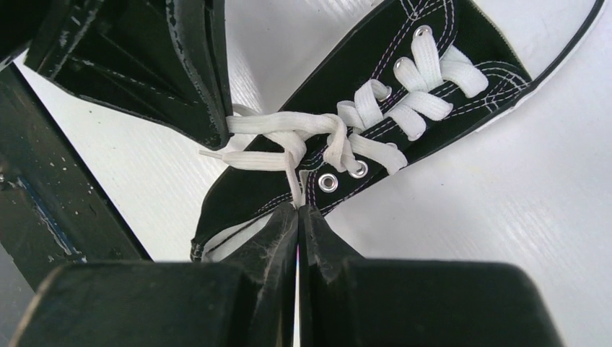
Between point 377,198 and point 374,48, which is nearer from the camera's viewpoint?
point 374,48

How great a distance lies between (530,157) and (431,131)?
73mm

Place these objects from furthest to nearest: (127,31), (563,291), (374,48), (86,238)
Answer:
(86,238) → (563,291) → (374,48) → (127,31)

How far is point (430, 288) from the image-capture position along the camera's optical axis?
32 mm

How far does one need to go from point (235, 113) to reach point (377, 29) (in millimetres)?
92

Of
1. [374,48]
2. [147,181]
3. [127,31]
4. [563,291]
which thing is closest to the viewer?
[127,31]

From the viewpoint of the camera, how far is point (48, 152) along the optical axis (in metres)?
0.273

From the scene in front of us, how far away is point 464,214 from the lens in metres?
0.195

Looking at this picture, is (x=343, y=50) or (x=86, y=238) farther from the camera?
(x=86, y=238)

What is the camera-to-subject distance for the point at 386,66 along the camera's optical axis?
0.164m

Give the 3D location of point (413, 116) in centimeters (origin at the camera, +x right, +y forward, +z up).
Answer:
(5.2, 14.5, 2.6)

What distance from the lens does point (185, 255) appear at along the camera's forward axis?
0.255 metres

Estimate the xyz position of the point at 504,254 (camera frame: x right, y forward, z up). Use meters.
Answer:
(0.126, 0.193, -0.051)

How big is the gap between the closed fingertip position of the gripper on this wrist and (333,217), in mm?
73

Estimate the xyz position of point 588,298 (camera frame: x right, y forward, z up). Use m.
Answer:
(0.171, 0.185, -0.076)

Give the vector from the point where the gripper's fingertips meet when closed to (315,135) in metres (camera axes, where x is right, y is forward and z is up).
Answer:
(0.009, 0.007, 0.037)

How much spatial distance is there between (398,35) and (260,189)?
4.49 inches

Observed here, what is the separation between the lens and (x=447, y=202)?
196 millimetres

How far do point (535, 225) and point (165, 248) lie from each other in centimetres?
26.7

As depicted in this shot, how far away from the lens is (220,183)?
0.201 m

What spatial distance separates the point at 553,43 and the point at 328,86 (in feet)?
0.343

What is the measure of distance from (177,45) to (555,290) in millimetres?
243

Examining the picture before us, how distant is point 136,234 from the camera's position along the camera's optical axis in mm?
263

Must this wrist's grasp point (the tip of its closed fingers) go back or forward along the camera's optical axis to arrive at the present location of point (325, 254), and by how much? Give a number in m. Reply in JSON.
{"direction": "back", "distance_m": 0.063}

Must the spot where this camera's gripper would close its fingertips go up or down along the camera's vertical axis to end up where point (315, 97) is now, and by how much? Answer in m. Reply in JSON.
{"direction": "up", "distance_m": 0.061}

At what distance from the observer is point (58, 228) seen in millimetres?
282

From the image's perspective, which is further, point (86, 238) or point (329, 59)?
point (86, 238)
